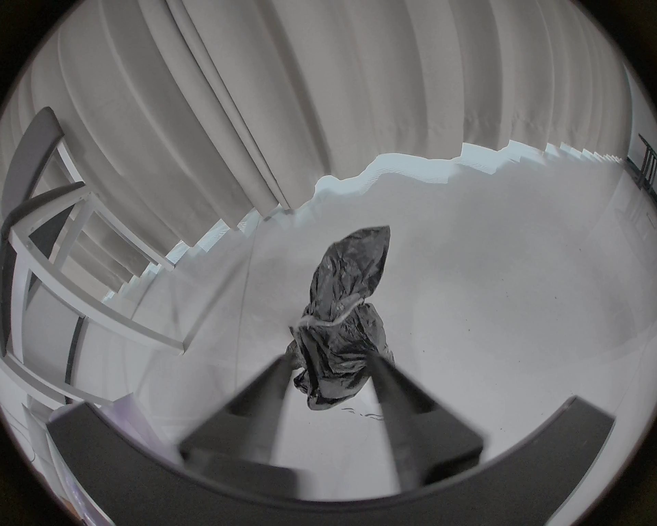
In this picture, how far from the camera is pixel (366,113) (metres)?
about 0.325 metres

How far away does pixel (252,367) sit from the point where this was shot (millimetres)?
about 242 millimetres

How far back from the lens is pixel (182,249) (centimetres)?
about 57.5 centimetres

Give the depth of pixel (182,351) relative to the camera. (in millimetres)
about 291 millimetres

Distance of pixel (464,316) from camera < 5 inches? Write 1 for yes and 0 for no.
0

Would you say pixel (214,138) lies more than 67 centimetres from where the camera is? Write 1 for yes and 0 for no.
0

